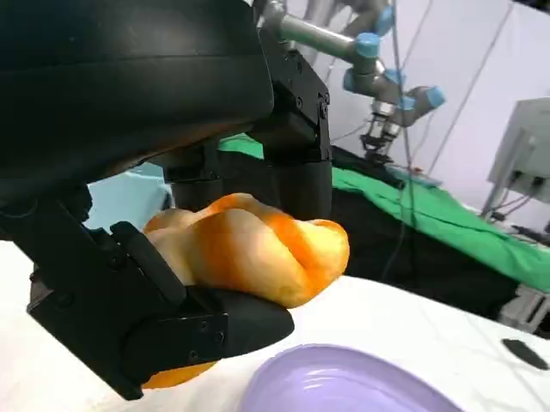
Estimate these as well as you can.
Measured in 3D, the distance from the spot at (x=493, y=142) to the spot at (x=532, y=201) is 39.2 cm.
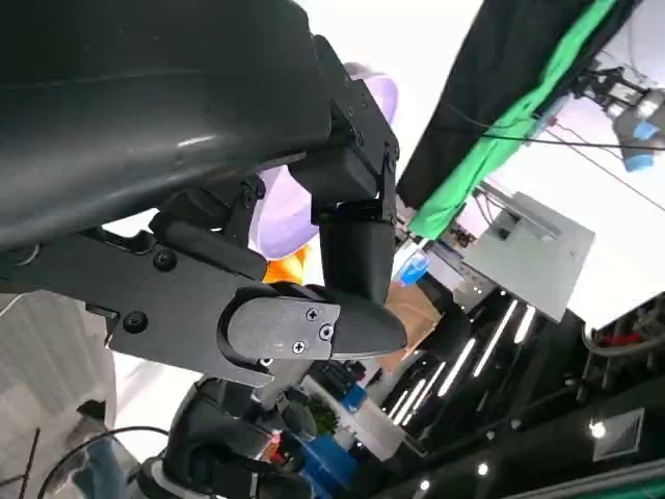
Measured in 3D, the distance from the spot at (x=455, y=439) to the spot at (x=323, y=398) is 216.3 cm.
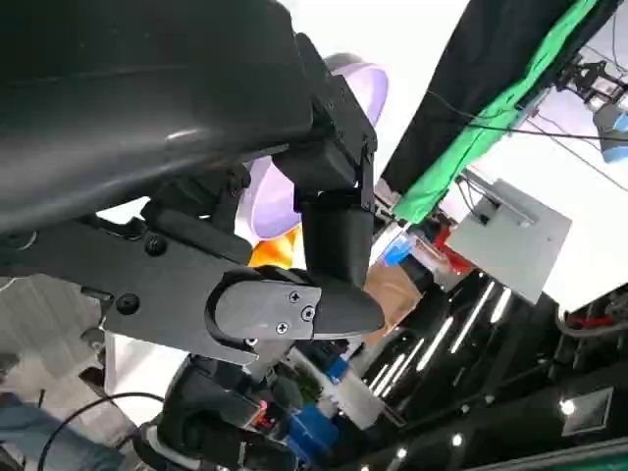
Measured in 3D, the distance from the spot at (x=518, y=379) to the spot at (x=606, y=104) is 405.5 cm.
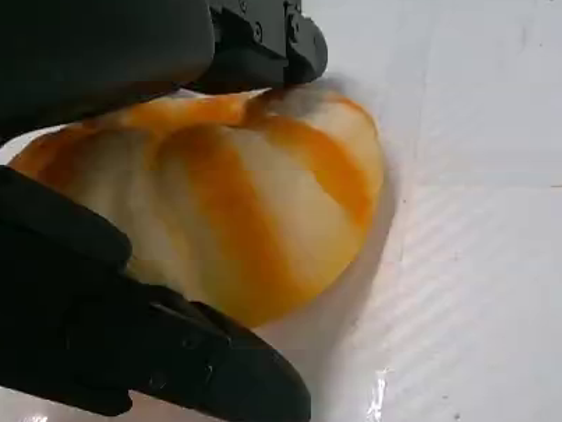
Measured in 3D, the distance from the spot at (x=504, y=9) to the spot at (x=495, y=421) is 14.3 cm.
